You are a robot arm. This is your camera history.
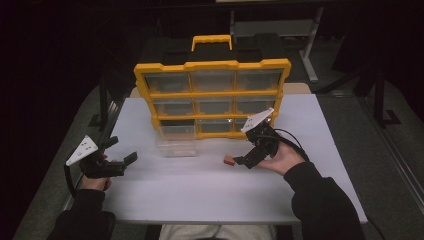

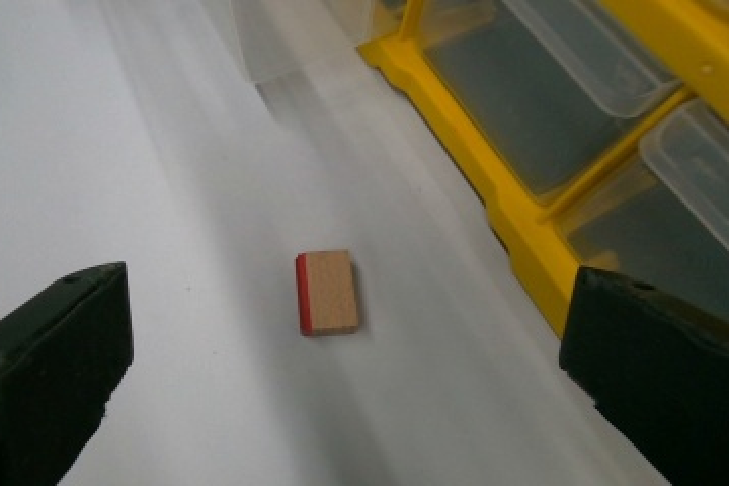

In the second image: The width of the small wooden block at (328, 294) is 2.5 cm.
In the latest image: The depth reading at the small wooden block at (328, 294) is 19.3 cm.
